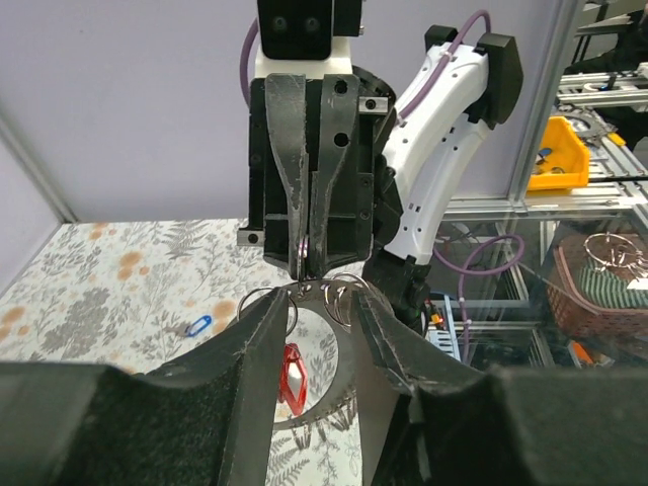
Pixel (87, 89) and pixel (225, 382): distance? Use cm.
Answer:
About 85.9 cm.
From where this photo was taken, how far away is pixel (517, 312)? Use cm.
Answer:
It's roughly 97.7 cm from the lens.
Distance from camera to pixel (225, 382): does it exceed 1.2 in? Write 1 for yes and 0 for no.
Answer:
1
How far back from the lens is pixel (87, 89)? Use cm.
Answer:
Its depth is about 73.3 cm.
